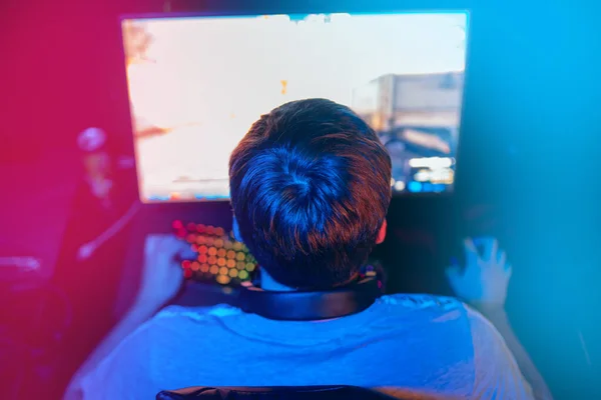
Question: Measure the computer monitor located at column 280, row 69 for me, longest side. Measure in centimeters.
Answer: 54.2 centimeters or so.

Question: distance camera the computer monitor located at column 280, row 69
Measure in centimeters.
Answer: The computer monitor located at column 280, row 69 sits about 89.3 centimeters away.

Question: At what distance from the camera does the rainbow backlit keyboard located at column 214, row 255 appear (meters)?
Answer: It's roughly 0.901 meters from the lens.

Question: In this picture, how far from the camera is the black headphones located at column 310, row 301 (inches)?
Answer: Roughly 24.4 inches from the viewpoint.

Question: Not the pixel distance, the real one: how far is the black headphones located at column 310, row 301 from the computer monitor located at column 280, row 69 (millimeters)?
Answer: The distance is about 429 millimeters.

